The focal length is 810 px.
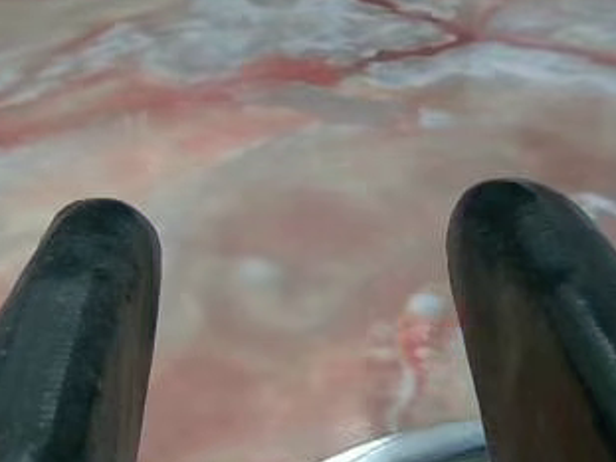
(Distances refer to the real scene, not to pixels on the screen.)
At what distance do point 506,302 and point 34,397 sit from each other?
0.049 m

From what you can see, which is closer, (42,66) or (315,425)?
(315,425)

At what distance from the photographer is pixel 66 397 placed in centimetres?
6.2

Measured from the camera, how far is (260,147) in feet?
1.249

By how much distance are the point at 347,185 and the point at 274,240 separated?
2.02 inches

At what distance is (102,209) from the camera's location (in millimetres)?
98

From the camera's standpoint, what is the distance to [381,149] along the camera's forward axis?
1.240ft

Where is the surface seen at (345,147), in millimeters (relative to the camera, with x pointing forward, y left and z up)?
(379, -17, 39)

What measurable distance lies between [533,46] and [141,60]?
0.776 feet

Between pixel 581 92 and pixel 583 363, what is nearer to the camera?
pixel 583 363

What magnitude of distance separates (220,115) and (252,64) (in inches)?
2.82

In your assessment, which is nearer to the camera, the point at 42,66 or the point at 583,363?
the point at 583,363

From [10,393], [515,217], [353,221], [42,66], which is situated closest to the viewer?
[10,393]

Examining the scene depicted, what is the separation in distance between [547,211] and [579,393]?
32mm

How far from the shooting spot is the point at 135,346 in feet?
0.264

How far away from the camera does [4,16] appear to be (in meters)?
0.564

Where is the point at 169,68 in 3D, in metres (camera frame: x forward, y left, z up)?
(0.468, 0.083, 0.097)

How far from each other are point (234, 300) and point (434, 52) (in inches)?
9.96

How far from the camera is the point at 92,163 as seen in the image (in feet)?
1.226

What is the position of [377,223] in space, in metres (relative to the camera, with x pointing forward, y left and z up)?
(0.325, -0.027, 0.003)

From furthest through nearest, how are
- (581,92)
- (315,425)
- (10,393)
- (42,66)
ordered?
(42,66)
(581,92)
(315,425)
(10,393)

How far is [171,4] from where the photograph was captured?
57.0 cm

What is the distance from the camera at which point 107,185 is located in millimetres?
355
